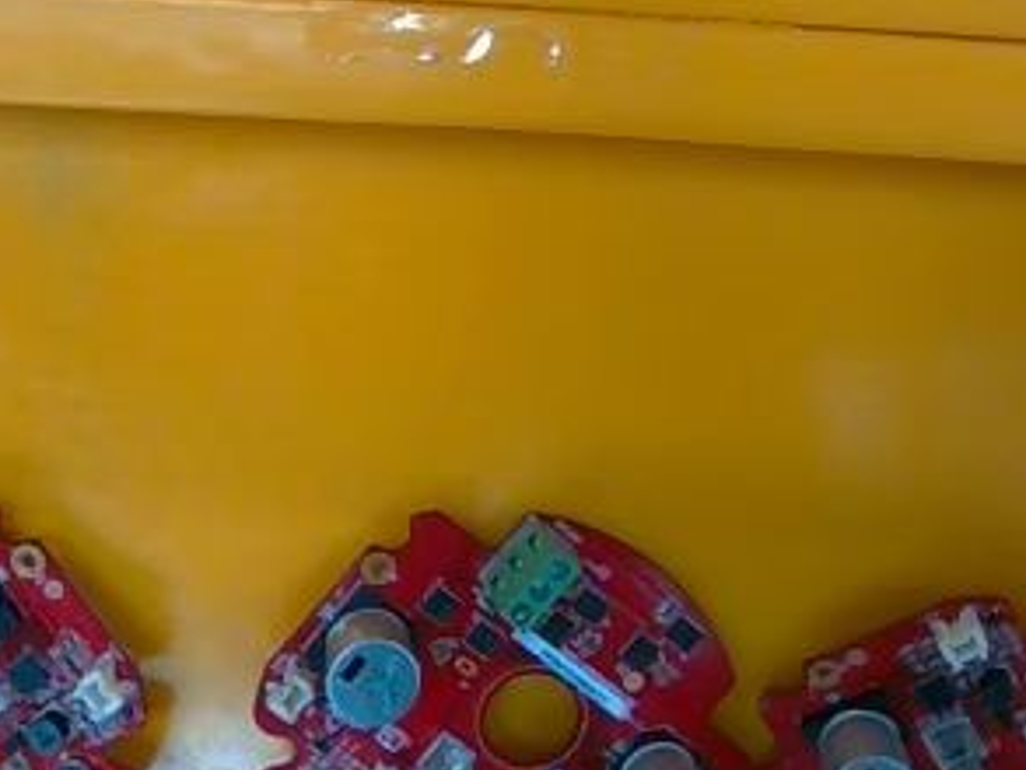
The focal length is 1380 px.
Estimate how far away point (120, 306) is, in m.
0.241
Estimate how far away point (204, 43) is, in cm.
16.6
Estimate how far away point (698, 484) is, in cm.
25.5
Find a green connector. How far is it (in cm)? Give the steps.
Pixel: (530, 572)
Endpoints: (494, 609), (561, 543)
Span in pixels = √((561 − 494)² + (609 − 543)²) = 94 px
Physical span ≈ 1.7 cm
Depth = focal length × physical span ÷ span in pixels = 1380 × 1.7 ÷ 94 = 25.0 cm
